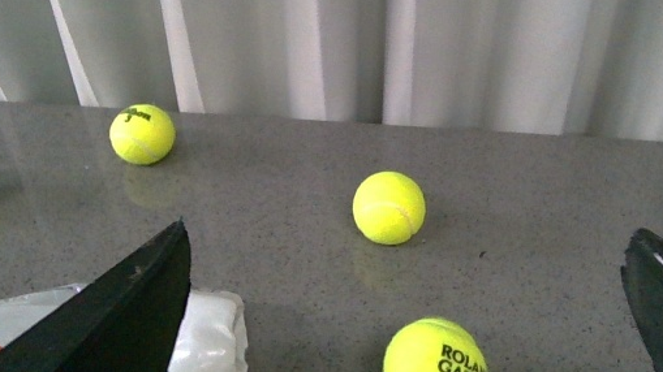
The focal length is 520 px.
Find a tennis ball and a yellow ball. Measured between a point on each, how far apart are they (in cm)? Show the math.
Tennis ball: pixel (434, 360), depth ~ 31.0 cm
Yellow ball: pixel (141, 133), depth ~ 57.2 cm
Gap across the image ~ 31.3 cm
Depth gap = 57.2 - 31.0 = 26.2 cm
Total distance = sqrt(gap across the image**2 + depth gap**2) = sqrt(31.3**2 + 26.2**2) = 40.8 cm
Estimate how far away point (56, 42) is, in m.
0.711
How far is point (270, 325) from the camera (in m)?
0.413
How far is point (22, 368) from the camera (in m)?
0.062
